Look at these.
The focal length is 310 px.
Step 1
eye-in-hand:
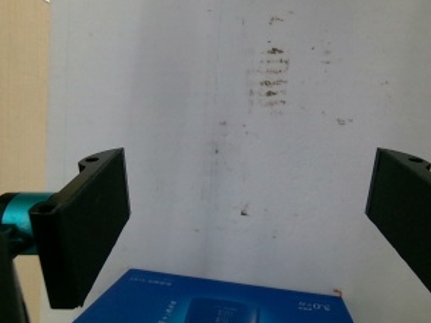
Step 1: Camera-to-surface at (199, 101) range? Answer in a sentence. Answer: The z-distance from the camera to the surface at (199, 101) is 34.3 cm.
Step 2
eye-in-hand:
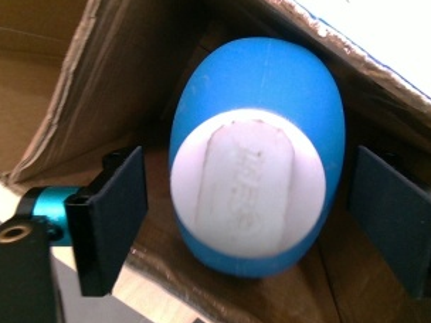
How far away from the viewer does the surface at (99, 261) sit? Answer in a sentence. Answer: The depth of the surface at (99, 261) is 7.4 cm.
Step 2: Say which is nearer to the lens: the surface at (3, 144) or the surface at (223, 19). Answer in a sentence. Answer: Of the surface at (3, 144) and the surface at (223, 19), the lower depth value goes to the surface at (3, 144).
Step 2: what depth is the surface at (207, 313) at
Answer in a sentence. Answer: From where the picture was taken, the surface at (207, 313) is about 11.4 cm away.
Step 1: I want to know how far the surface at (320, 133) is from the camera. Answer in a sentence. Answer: The surface at (320, 133) sits 32.7 cm from the camera.
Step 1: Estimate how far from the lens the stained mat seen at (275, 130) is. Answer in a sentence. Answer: Relative to the camera, the stained mat seen at (275, 130) sits at a depth of 33.4 cm.
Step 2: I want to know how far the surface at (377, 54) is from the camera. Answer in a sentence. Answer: Along the camera's viewing axis, the surface at (377, 54) is 22.4 cm out.
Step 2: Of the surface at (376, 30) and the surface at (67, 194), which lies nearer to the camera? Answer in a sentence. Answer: Of the surface at (376, 30) and the surface at (67, 194), the camera is closer to the surface at (67, 194).
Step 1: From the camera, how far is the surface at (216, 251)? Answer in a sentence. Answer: The depth at the surface at (216, 251) is 35.3 cm.
